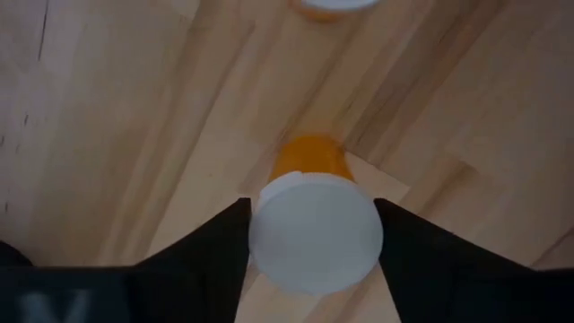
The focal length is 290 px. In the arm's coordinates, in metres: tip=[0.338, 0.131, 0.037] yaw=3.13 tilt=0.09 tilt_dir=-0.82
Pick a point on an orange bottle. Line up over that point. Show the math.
Orange bottle: pixel (308, 194)
Where the gripper would land: (315, 214)
Offset right in the picture ≈ -0.002 m
Offset up in the picture ≈ 0.016 m
Picture right, in the arm's axes = (cos(yaw), sin(yaw)) = (cos(3.13), sin(3.13)) = (-1.000, 0.012)
Picture up, in the arm's axes = (-sin(yaw), cos(yaw)) = (-0.012, -1.000)
Move = offset right × picture right + offset up × picture up = -0.002 × (-1.000, 0.012) + 0.016 × (-0.012, -1.000) = (0.002, -0.016) m
Target = tip + move = (0.338, 0.131) + (0.002, -0.016) = (0.340, 0.115) m
Length of the move = √(0.002² + (-0.016)²) = 0.016 m
Lined up already (within 0.02 m)? 0.016 < 0.02, so yes
